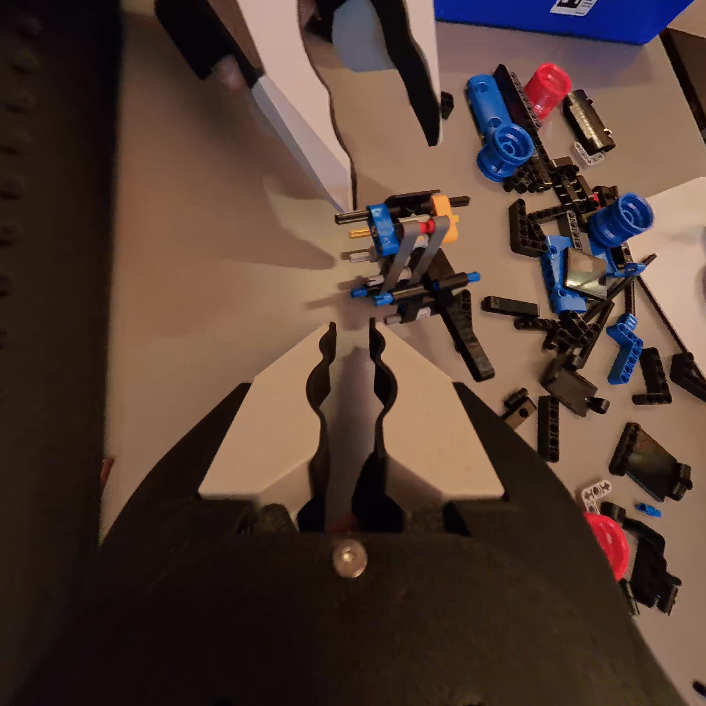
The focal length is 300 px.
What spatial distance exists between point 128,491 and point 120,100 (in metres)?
0.208

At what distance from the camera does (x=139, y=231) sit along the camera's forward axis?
0.154 metres

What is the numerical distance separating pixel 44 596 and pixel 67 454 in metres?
0.047

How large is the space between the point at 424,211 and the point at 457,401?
3.60 inches

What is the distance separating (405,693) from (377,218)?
0.448 feet

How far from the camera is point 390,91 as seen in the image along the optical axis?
8.50 inches

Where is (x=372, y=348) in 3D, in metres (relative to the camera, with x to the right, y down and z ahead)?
(0.009, -0.002, 0.129)

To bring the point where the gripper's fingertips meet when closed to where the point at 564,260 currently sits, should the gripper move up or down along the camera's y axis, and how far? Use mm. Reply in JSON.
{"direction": "up", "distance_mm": 50}

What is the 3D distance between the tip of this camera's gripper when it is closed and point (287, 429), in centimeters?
8.5

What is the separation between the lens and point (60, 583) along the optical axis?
10.6 centimetres

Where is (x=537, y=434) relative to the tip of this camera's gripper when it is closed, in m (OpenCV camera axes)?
(0.111, 0.064, 0.026)

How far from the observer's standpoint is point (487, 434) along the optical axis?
77mm

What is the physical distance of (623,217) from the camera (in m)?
0.199

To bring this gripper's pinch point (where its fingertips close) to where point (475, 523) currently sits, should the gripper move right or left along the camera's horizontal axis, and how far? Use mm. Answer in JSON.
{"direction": "right", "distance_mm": 24}

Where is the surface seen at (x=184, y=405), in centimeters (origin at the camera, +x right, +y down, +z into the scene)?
(-8.0, 2.5, 14.0)

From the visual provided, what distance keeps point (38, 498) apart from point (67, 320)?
6.8 cm

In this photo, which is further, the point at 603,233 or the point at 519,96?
the point at 519,96

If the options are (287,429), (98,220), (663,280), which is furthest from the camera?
(663,280)

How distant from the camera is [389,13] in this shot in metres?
0.129

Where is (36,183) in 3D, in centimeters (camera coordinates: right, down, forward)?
(-13.7, -7.4, 12.9)

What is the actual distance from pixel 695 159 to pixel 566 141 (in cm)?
15.6

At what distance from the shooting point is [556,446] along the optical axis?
0.171m

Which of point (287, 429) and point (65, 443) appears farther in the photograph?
point (65, 443)

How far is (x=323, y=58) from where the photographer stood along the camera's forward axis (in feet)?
0.684

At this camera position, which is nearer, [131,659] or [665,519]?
[131,659]

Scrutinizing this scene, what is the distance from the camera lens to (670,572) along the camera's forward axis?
0.177m

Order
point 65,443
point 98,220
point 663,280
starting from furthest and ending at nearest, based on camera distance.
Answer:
point 663,280, point 98,220, point 65,443
